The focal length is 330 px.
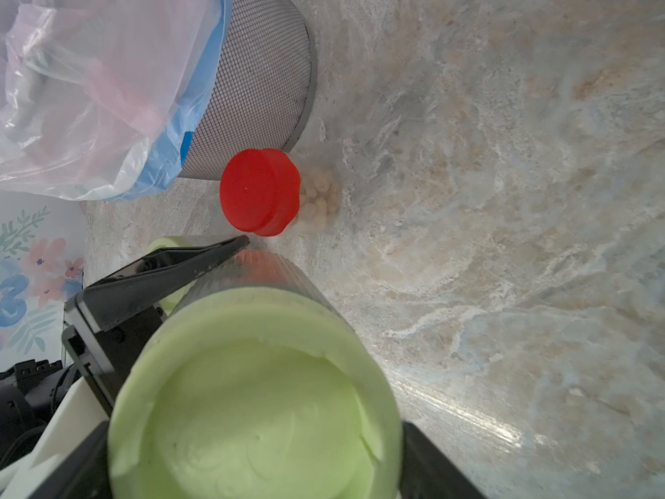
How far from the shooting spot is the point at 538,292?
31.5 centimetres

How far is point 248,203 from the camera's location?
0.27 m

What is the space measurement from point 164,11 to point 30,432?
0.23 meters

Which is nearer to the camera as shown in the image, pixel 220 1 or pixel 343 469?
pixel 343 469

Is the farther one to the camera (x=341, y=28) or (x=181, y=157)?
(x=341, y=28)

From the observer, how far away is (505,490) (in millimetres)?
332

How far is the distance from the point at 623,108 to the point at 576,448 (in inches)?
9.65

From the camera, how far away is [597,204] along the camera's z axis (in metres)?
0.30

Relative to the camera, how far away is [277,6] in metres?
0.30

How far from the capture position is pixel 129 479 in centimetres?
7.0

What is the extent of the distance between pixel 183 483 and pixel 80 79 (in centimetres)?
18.1

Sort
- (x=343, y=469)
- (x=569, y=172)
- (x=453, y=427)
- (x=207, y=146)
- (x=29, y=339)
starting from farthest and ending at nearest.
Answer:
(x=29, y=339) > (x=453, y=427) > (x=569, y=172) > (x=207, y=146) > (x=343, y=469)

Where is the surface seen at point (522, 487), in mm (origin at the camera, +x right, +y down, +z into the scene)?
(159, 193, 327)

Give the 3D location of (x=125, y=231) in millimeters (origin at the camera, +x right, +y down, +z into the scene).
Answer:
(-377, -31, 536)

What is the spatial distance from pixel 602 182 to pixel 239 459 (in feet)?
1.06

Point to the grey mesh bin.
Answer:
(250,84)

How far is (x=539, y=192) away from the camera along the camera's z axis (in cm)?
31.1

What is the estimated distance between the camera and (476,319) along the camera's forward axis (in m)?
0.33

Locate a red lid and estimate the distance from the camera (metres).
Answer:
[258, 199], 0.267 metres
